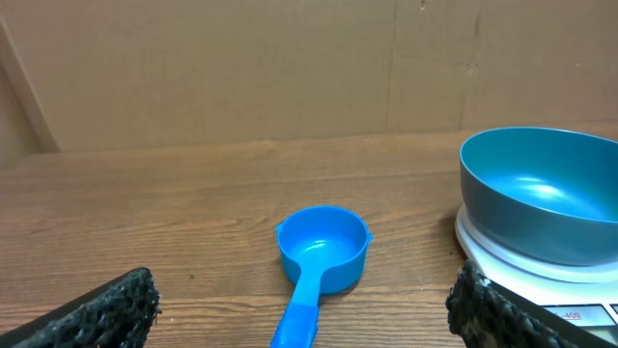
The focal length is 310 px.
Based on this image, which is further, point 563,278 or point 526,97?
point 526,97

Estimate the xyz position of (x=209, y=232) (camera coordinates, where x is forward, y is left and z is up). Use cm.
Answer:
(38.3, 12.4, -7.1)

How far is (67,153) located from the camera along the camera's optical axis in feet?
2.051

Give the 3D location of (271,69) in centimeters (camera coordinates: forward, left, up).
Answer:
(55.8, 6.8, 18.8)

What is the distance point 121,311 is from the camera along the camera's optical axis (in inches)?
3.12

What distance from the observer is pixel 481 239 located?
0.298m

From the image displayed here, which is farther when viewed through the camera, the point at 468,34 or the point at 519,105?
the point at 519,105

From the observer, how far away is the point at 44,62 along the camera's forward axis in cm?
55.0

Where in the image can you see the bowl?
[541, 191]

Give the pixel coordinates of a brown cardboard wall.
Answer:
[289, 67]

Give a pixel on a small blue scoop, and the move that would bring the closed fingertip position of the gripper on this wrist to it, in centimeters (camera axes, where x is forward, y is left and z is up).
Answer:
[322,253], offset (23.5, -1.3, -4.9)

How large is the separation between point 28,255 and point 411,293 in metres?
0.431

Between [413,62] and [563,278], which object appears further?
[413,62]

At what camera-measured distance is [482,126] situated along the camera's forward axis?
617 mm

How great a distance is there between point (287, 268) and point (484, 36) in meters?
0.522

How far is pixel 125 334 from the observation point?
82 mm

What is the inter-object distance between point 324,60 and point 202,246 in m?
0.375

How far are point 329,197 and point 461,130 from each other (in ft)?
1.109

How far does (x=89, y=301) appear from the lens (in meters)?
0.070

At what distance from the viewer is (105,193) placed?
1.563 feet
